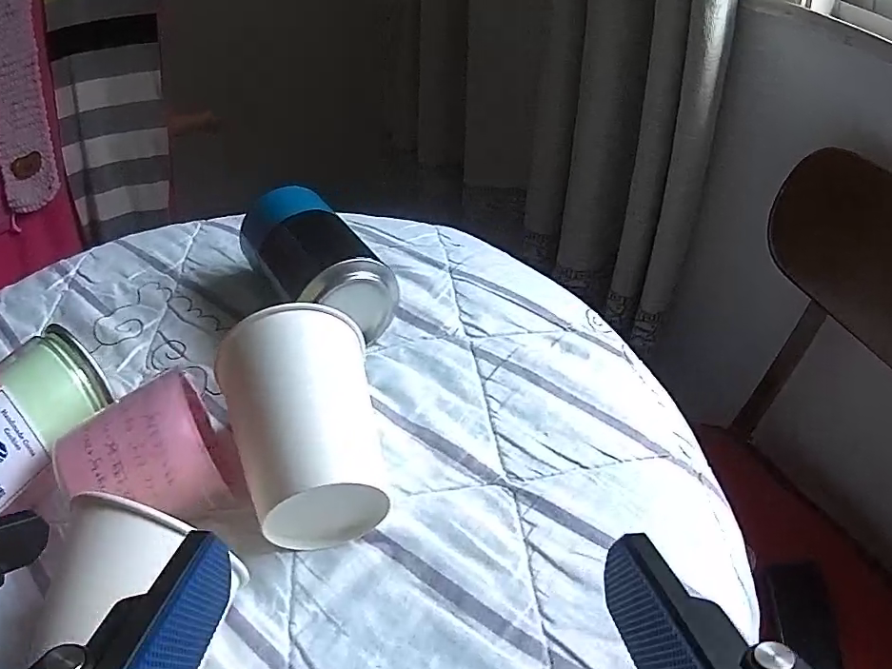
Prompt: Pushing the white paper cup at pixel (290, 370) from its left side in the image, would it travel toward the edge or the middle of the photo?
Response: the middle

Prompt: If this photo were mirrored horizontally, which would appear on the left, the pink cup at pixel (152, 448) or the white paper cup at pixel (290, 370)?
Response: the white paper cup

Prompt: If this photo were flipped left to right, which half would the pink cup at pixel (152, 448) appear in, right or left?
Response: right

